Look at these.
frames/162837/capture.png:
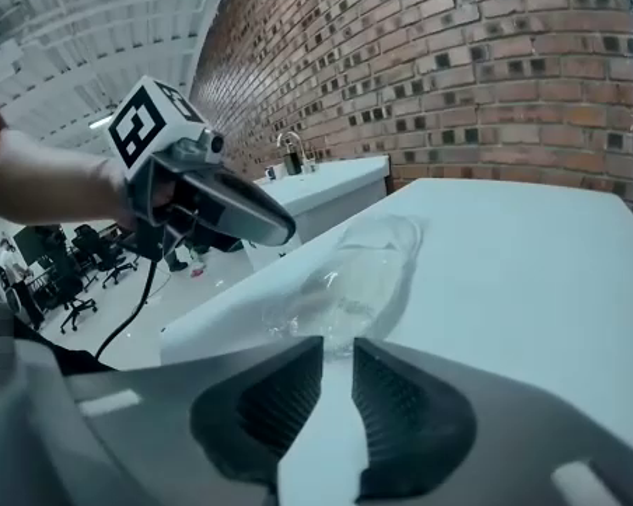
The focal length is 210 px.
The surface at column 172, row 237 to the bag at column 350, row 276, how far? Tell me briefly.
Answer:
roughly 216 millimeters
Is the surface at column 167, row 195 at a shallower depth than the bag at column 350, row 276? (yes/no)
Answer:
yes
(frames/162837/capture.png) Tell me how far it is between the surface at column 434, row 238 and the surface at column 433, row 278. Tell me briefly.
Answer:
Around 103 millimeters, point to point.
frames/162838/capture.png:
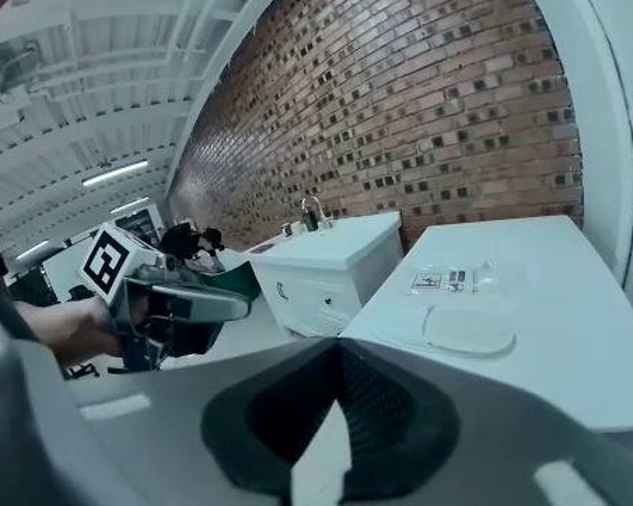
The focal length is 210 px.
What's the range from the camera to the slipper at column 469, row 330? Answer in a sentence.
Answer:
It's 329 millimeters away.
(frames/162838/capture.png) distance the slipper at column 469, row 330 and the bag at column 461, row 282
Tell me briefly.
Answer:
Estimated: 173 millimeters.
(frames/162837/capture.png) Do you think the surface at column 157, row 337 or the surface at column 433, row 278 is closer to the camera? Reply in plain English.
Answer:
The surface at column 433, row 278, by the look of it.
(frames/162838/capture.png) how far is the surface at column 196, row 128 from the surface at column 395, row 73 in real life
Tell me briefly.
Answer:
Just about 2828 millimeters.
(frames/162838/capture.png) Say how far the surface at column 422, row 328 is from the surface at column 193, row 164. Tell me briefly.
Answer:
Roughly 3835 millimeters in a straight line.
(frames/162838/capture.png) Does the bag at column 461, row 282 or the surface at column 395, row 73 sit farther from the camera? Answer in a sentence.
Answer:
The surface at column 395, row 73 sits farther back.
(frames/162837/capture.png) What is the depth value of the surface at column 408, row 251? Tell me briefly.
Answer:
Roughly 302 millimeters from the viewpoint.
